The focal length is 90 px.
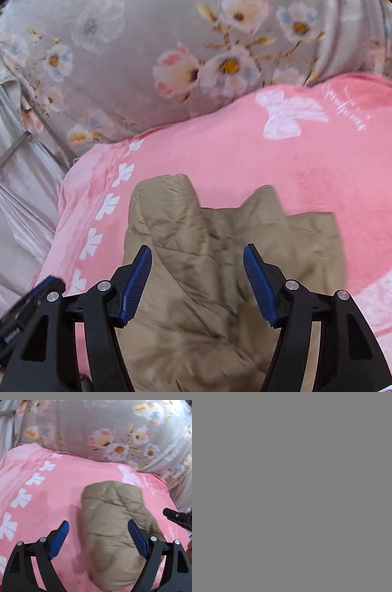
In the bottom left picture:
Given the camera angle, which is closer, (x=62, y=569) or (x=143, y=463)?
(x=62, y=569)

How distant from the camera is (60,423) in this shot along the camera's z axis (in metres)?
0.452

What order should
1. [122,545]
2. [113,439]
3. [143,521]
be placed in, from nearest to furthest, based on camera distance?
[122,545] < [143,521] < [113,439]

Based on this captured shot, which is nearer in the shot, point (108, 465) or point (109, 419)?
point (109, 419)

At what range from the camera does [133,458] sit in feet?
2.394

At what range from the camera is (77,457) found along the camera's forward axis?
69.5 cm

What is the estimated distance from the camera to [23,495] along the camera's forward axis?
0.324m

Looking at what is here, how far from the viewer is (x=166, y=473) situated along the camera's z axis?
0.763m

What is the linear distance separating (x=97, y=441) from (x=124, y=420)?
0.260 m

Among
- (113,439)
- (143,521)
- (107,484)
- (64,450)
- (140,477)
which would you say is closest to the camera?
(143,521)

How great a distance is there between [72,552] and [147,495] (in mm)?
604

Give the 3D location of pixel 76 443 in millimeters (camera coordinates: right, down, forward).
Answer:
(-152, -398, 602)

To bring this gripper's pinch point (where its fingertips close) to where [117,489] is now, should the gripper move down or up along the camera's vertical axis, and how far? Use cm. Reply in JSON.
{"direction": "up", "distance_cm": 5.3}

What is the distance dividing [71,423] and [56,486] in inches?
17.62

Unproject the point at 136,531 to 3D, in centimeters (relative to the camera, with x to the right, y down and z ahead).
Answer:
(4.3, 3.8, 8.5)

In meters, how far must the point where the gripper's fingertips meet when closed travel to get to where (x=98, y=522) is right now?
0.088

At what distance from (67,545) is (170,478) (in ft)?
3.643

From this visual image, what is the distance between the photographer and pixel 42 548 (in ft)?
0.185

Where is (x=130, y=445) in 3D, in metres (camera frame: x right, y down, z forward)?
(0.280, -0.414, 0.623)

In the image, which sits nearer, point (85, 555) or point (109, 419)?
point (85, 555)

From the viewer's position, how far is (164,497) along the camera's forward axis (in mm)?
681

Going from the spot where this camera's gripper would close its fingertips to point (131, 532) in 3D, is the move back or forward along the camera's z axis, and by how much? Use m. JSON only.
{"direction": "back", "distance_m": 0.032}

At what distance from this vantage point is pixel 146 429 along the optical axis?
0.482 meters

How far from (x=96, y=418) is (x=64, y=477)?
440 mm

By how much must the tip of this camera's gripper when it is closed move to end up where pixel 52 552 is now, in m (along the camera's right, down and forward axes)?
(-0.040, 0.014, -0.070)

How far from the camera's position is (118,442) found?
592 mm

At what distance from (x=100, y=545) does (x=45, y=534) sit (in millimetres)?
198
